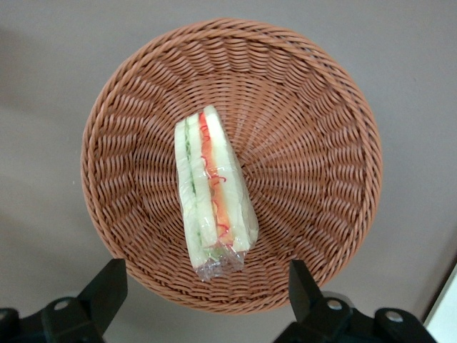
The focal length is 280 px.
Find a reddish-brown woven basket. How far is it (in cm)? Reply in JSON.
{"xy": [297, 118], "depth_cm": 28.9}
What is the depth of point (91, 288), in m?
0.117
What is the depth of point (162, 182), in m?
0.314
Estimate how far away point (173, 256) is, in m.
0.325
